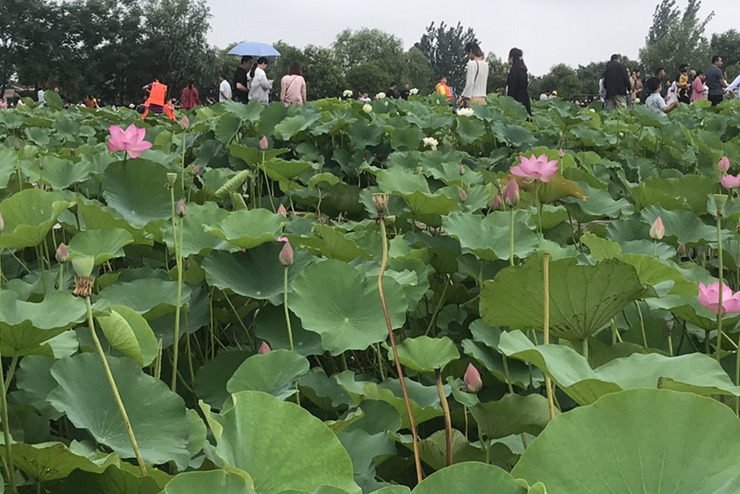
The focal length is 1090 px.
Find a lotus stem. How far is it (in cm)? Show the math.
Pixel: (111, 383)
Opposite edges: (86, 298), (142, 470)
Span in the image = sqrt((142 - 86)^2 + (470 - 298)^2) = 181 px
Physical span: about 40.4 cm
Distance = focal length * physical span / span in the image = 1090 * 40.4 / 181 = 243.3 cm
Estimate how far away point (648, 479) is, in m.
2.201
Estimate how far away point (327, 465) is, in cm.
233.2
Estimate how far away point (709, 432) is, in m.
2.204
